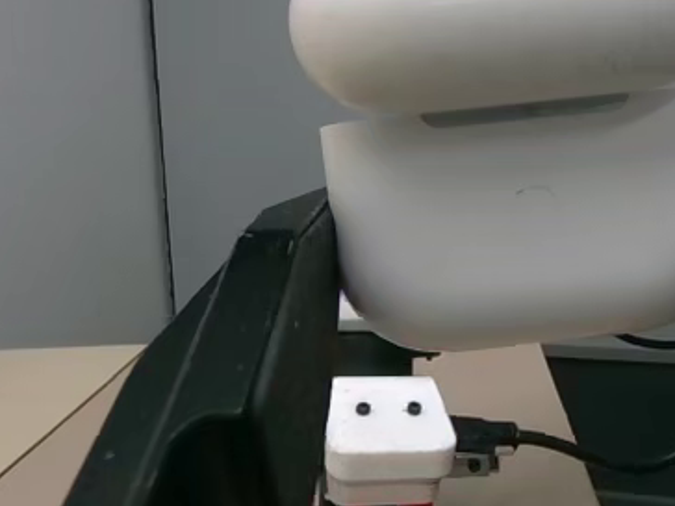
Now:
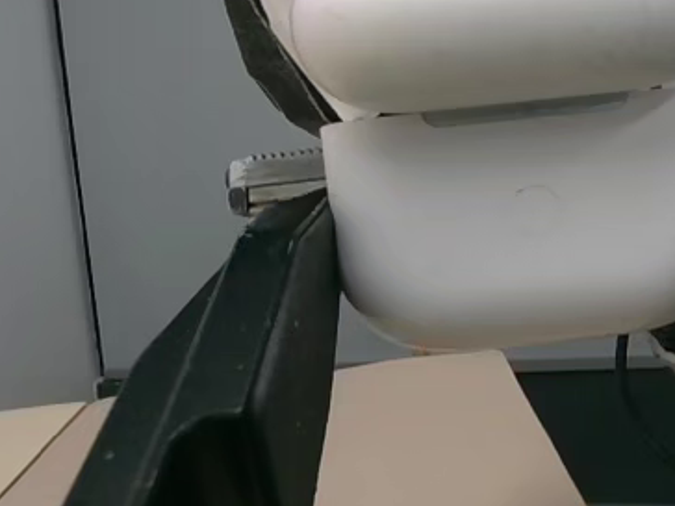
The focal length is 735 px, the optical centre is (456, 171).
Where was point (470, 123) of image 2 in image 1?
moved
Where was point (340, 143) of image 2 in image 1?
on the gripper
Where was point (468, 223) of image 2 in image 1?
moved
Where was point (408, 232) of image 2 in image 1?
moved
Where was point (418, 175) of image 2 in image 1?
moved
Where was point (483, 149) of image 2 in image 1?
moved
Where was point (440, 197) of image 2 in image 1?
moved
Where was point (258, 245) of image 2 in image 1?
on the gripper
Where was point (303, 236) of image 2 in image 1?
on the gripper
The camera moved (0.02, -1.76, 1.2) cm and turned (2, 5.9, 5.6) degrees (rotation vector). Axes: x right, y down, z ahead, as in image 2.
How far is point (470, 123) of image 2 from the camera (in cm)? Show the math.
In image 1: it moved, so can't triangulate
Estimated depth ≈ 8.8 cm
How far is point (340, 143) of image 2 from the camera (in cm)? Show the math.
In image 1: it moves with the camera, so can't triangulate
Estimated depth ≈ 9.0 cm
